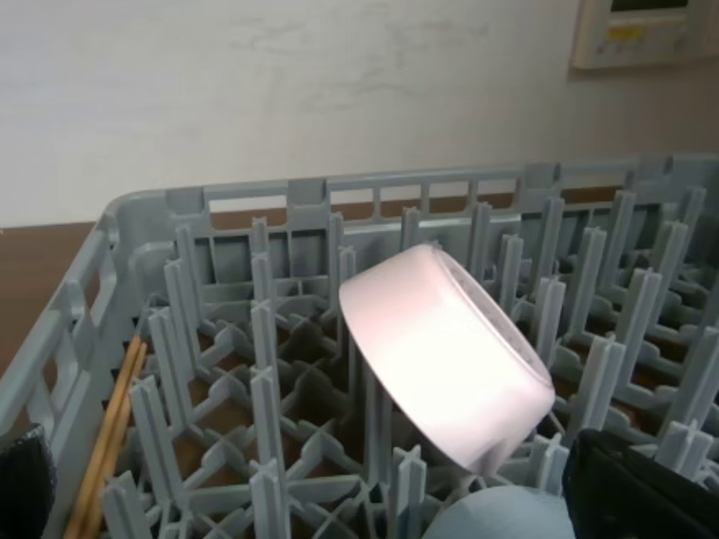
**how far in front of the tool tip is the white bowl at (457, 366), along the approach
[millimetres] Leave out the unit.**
110

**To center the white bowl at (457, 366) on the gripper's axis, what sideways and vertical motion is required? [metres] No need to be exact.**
right by 0.06 and down by 0.06

